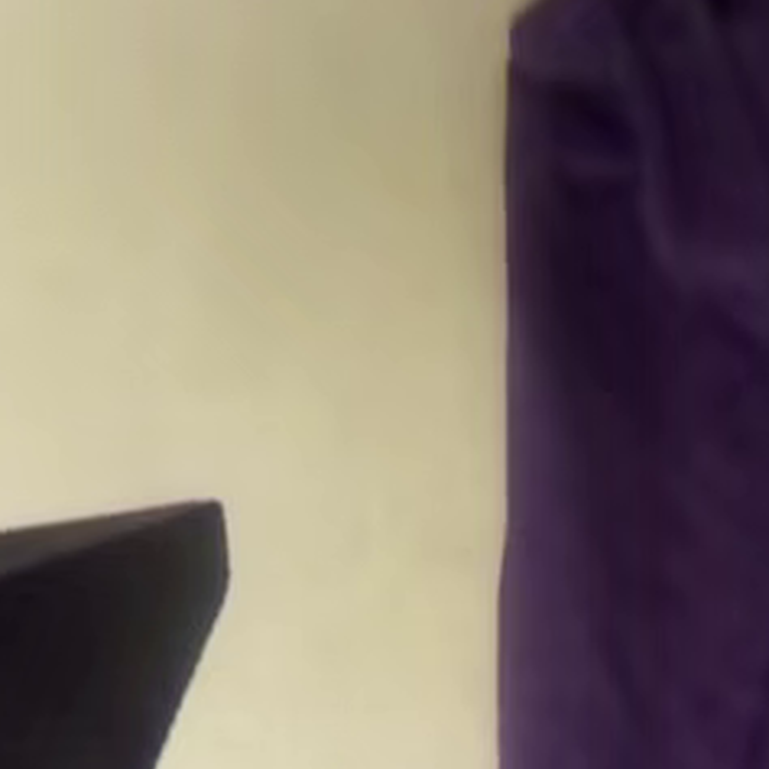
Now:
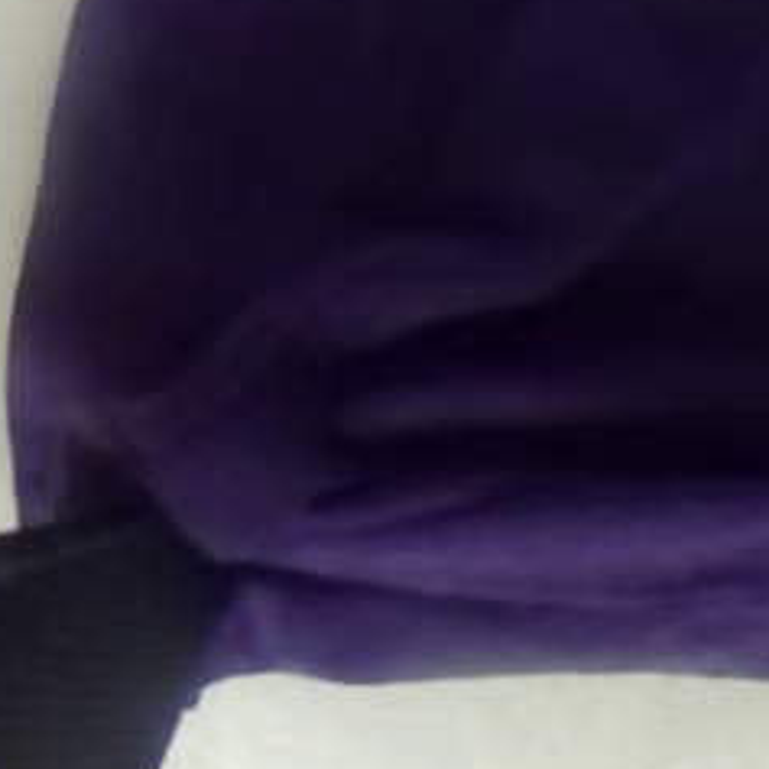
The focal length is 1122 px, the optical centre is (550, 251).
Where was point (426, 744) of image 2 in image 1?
out of view
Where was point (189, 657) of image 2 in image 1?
on the gripper
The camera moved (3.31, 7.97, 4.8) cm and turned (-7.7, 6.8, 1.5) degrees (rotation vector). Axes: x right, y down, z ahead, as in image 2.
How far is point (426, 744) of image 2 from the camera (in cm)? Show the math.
Same point in image 1: out of view, so can't triangulate
Estimated depth ≈ 11.9 cm
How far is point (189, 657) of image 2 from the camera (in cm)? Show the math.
Same point in image 1: it moves with the camera, so can't triangulate
Estimated depth ≈ 9.8 cm
